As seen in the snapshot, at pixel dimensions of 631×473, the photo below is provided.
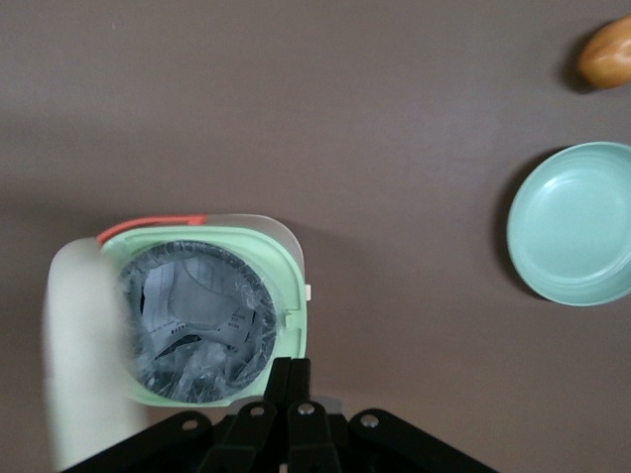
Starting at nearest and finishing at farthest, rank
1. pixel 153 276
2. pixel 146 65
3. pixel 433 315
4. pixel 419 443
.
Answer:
1. pixel 419 443
2. pixel 153 276
3. pixel 146 65
4. pixel 433 315

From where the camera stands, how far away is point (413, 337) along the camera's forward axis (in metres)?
0.498

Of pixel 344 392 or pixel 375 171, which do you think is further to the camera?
pixel 344 392

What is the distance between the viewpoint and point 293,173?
464 millimetres

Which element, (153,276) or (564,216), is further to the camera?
(564,216)

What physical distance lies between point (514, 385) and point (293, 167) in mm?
413

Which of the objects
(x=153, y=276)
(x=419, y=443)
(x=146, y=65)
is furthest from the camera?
(x=146, y=65)

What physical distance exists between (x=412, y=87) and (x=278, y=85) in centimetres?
15.8

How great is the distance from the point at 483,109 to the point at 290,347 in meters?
0.357

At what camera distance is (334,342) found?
1.637ft

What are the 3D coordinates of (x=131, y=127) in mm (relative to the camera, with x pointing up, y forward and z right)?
(130, 454, -219)

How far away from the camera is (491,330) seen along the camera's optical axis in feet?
1.628

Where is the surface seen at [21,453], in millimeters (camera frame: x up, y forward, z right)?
(-297, 523, -401)

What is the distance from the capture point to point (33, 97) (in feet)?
1.472

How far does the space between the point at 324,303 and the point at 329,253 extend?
66mm

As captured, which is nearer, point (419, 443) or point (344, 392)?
point (419, 443)

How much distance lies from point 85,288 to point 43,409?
0.343 m

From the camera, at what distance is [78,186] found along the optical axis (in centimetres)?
46.6

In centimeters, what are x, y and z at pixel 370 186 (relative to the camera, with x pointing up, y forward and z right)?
(6.1, 46.7, 6.7)

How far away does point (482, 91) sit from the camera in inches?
17.66

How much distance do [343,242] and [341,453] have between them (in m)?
0.388

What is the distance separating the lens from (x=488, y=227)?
0.475 meters

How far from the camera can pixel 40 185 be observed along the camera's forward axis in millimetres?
465
